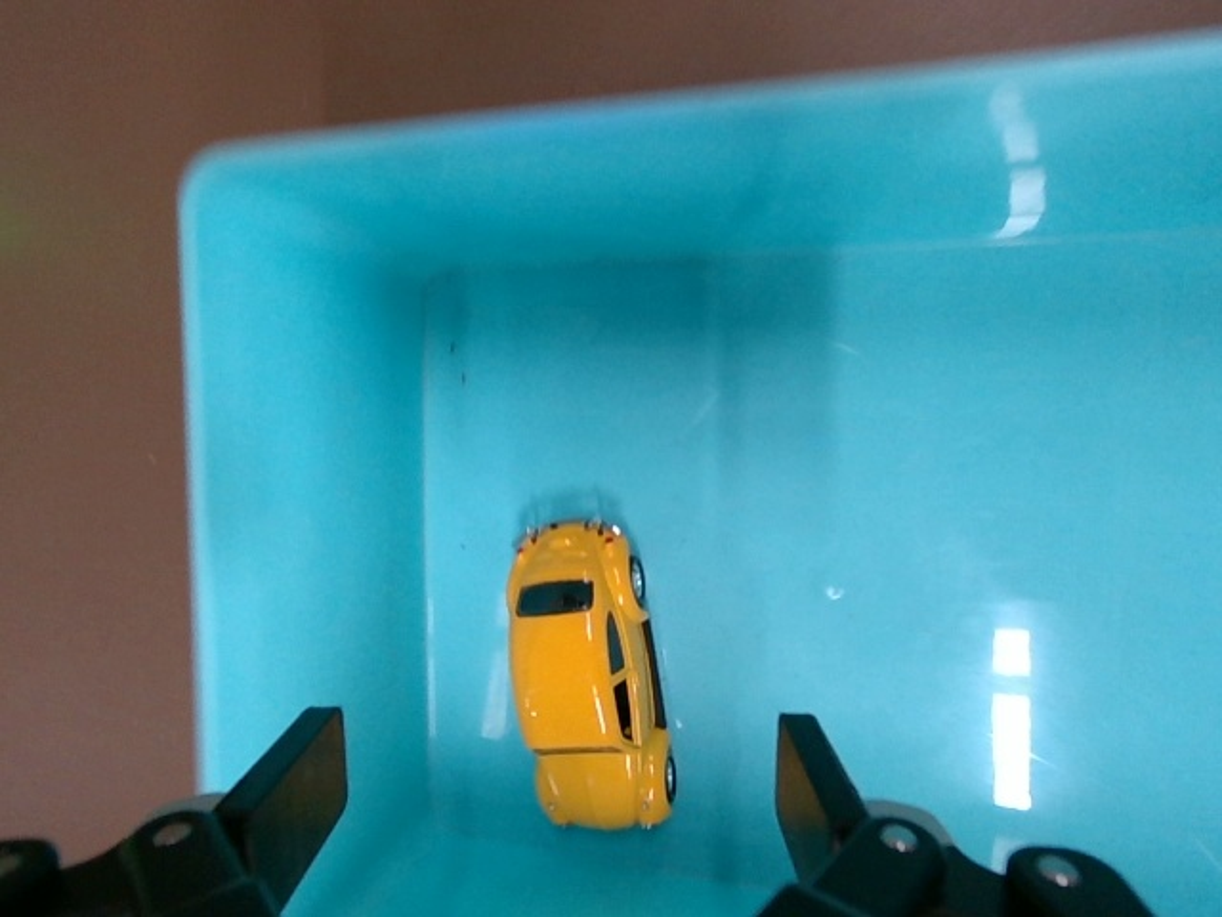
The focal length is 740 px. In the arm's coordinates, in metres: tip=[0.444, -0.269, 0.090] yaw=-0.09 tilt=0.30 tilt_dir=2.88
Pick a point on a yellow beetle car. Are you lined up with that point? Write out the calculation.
Yellow beetle car: at (583, 658)
Where the gripper would land: (663, 614)
Gap right in the image: about -0.019 m
Gap up in the image: about -0.006 m
Image right, in the arm's axes = (cos(yaw), sin(yaw)) = (cos(-0.09), sin(-0.09)) = (0.996, -0.090)
Image up, in the arm's axes = (-sin(yaw), cos(yaw)) = (0.090, 0.996)
Move = gap right * image right + gap up * image up = -0.019 * (0.996, -0.090) + (-0.006) * (0.090, 0.996) = (-0.019, -0.004) m
Target = tip + move = (0.444, -0.269) + (-0.019, -0.004) = (0.425, -0.273) m
Length of the move = sqrt((-0.019)^2 + (-0.004)^2) = 0.019 m
Lined up (within 0.02 m)? 0.019 < 0.02, so yes
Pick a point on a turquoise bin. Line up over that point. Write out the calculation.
Turquoise bin: at (867, 342)
Where the gripper would land: (663, 614)
Gap right in the image: about 0.067 m
Gap up in the image: about 0.091 m
Image right, in the arm's axes = (cos(yaw), sin(yaw)) = (cos(-0.09), sin(-0.09)) = (0.996, -0.090)
Image up, in the arm's axes = (-sin(yaw), cos(yaw)) = (0.090, 0.996)
Move = gap right * image right + gap up * image up = 0.067 * (0.996, -0.090) + 0.091 * (0.090, 0.996) = (0.075, 0.085) m
Target = tip + move = (0.444, -0.269) + (0.075, 0.085) = (0.519, -0.184) m
Length of the move = sqrt(0.075^2 + 0.085^2) = 0.113 m
Lined up already (within 0.02 m)? 0.113 >= 0.02, so no
